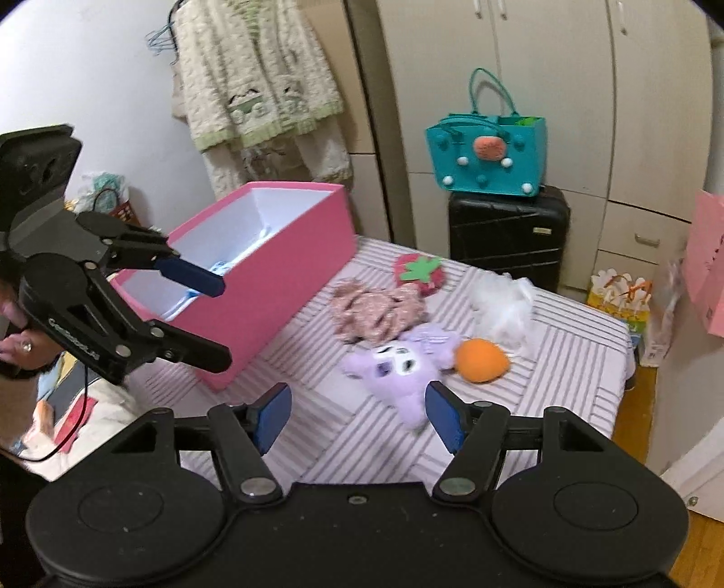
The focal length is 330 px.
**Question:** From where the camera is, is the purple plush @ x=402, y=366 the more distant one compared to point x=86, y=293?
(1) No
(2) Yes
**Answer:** 2

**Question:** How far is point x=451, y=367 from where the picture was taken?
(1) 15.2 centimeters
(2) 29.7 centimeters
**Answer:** 2

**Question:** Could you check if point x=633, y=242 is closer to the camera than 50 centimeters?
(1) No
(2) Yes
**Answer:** 1

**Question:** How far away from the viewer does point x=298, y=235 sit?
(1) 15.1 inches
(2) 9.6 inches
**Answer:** 1

